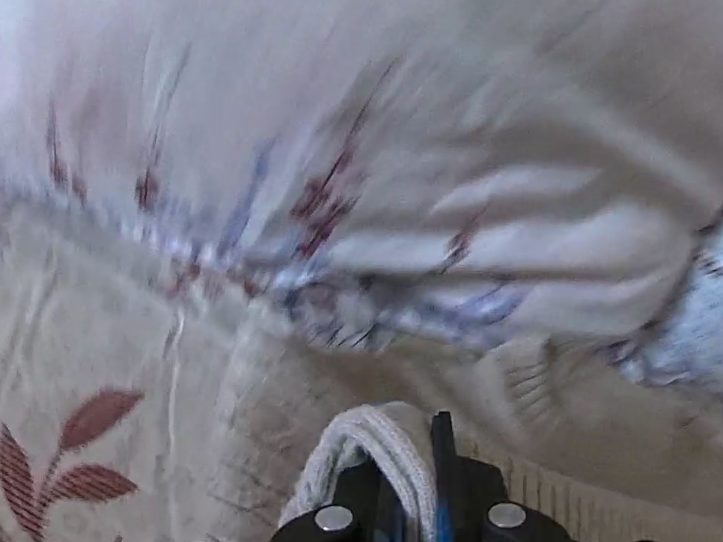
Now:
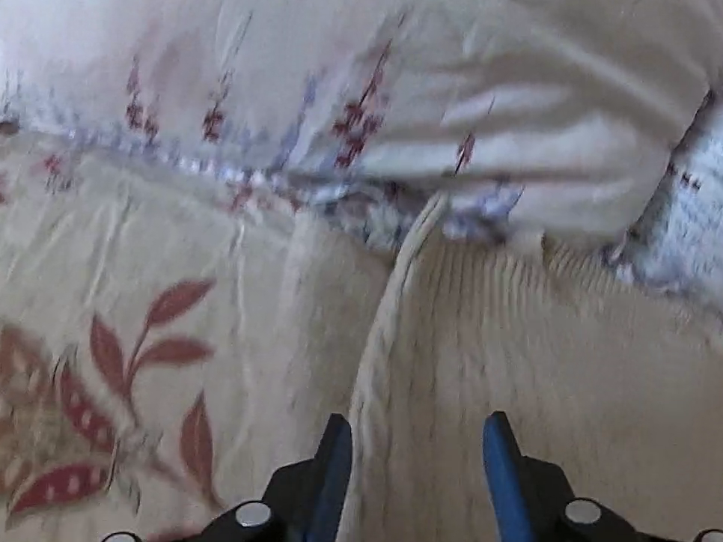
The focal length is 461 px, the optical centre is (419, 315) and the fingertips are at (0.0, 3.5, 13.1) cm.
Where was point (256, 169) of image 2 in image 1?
[206, 242]
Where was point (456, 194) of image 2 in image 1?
[445, 290]
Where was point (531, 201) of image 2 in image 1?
[537, 303]
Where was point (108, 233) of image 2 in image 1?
[28, 318]
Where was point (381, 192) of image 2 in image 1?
[354, 281]
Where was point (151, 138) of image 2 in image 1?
[82, 199]
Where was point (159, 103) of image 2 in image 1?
[83, 162]
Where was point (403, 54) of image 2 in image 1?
[386, 119]
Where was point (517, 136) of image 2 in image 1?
[526, 228]
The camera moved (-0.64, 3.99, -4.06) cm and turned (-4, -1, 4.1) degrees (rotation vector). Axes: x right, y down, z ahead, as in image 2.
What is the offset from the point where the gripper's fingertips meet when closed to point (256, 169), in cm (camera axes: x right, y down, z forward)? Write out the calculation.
In image 1: (206, 242)
Lens distortion: too large to triangulate
Estimated depth ≈ 21.9 cm
Right of the camera ≈ -8.4 cm
Down from the camera ≈ -7.6 cm
From the fingertips = (right, down, depth) − fingertips = (-8.4, -7.6, 21.9) − (0.0, 3.5, 13.1) = (-8.4, -11.1, 8.8) cm
Would closing now pinch that exact spot? no
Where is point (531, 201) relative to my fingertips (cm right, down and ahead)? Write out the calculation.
In image 1: (537, 303)
Lens distortion: too large to triangulate
Estimated depth ≈ 25.0 cm
Right of the camera ≈ 6.4 cm
Down from the camera ≈ -6.5 cm
From the fingertips = (right, down, depth) − fingertips = (6.4, -6.5, 25.0) − (0.0, 3.5, 13.1) = (6.4, -10.0, 11.9) cm
Would closing now pinch that exact spot? no
